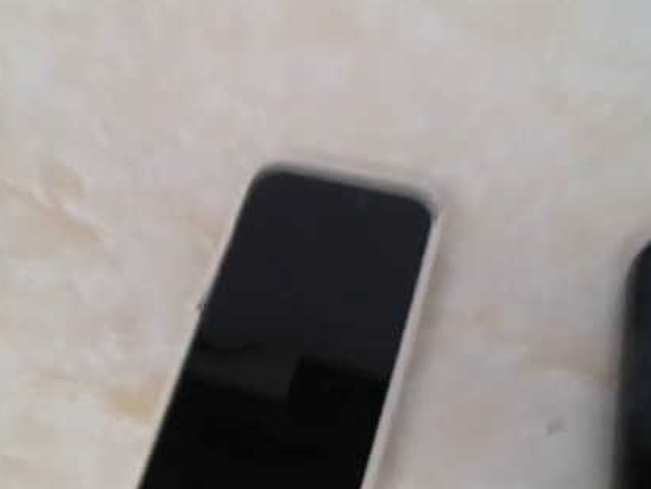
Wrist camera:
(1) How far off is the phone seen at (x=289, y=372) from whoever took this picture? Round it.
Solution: 26 cm
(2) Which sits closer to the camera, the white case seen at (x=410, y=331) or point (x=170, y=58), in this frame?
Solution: The white case seen at (x=410, y=331)
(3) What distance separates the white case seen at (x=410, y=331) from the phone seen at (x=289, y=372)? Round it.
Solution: 4 cm
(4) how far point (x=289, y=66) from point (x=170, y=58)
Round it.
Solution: 5 cm
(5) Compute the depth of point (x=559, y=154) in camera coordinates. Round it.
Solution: 31 cm
